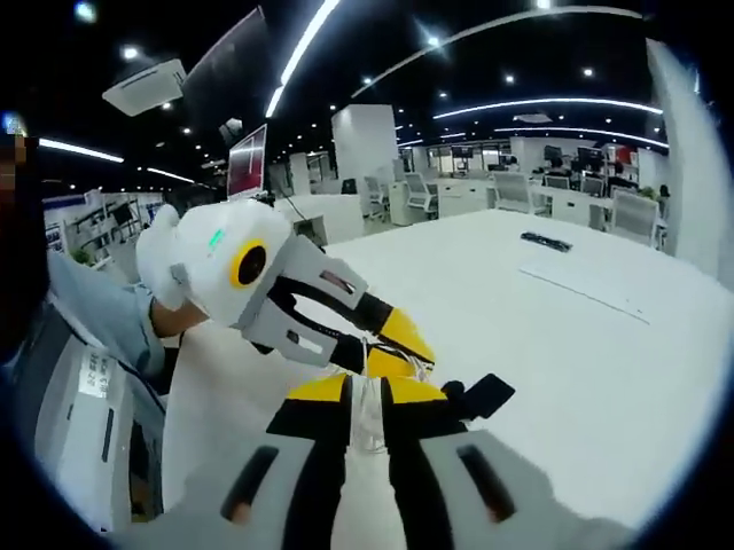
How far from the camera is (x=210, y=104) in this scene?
2.690 m

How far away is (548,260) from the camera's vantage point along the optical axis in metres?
0.431

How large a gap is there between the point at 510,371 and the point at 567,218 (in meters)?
2.233

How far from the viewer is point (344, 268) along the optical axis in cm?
17.3

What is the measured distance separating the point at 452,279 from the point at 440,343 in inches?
7.05

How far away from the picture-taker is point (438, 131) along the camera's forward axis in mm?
5104

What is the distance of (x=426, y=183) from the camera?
3.068 metres

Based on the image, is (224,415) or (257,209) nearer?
(257,209)

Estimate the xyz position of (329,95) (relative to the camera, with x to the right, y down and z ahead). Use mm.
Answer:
(-697, -3411, 3725)

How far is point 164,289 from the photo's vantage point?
0.103 meters

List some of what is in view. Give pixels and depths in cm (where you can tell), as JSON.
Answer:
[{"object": "black Velcro strap", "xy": [475, 395], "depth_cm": 18.3}, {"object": "paper sheet", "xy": [579, 289]}, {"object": "table", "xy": [596, 390]}]

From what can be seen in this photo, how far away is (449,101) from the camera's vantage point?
4.151m

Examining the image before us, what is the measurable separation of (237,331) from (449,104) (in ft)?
19.563

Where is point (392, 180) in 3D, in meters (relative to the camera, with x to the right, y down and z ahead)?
(0.488, -1.675, 4.170)

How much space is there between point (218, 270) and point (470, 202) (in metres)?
2.839

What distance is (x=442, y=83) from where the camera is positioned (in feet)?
11.007

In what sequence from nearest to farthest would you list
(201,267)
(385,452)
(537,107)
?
(201,267)
(385,452)
(537,107)

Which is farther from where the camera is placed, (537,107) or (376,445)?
(537,107)
